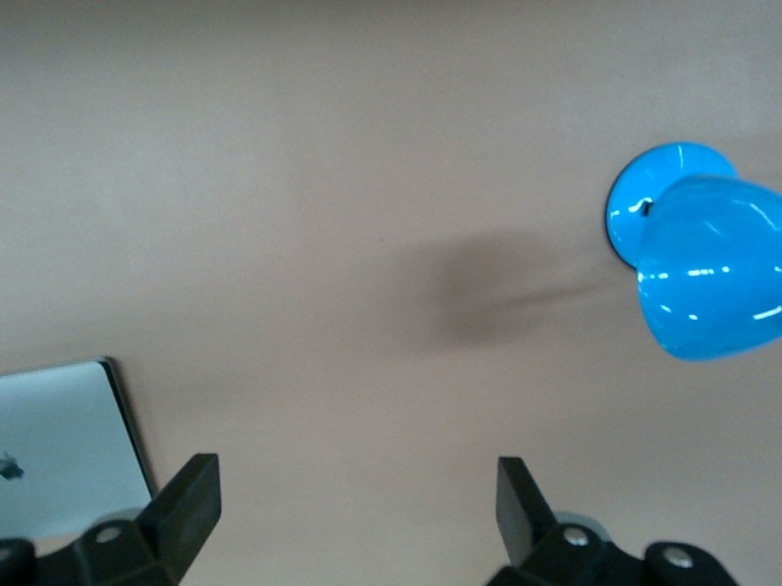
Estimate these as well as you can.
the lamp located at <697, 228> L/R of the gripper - Right
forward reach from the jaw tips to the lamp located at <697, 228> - 127 mm
